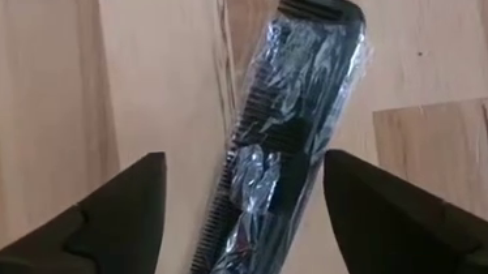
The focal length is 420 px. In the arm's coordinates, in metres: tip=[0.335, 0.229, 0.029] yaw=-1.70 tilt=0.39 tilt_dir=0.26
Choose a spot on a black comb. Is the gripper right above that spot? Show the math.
Black comb: at (289, 119)
Going straight down, the gripper lands at: (258, 149)
Gap right in the picture ≈ 0.010 m
Gap up in the picture ≈ 0.009 m
Picture right, in the arm's axes = (cos(yaw), sin(yaw)) = (cos(-1.70), sin(-1.70)) = (-0.129, -0.992)
Picture up, in the arm's axes = (-sin(yaw), cos(yaw)) = (0.992, -0.129)
Move = gap right · picture right + gap up · picture up = 0.010 · (-0.129, -0.992) + 0.009 · (0.992, -0.129) = (0.008, -0.011) m
Target = tip + move = (0.335, 0.229) + (0.008, -0.011) = (0.343, 0.218) m
Distance to move = √(0.008² + (-0.011)²) = 0.014 m
Lined up (within 0.02 m)? 0.014 < 0.02, so yes
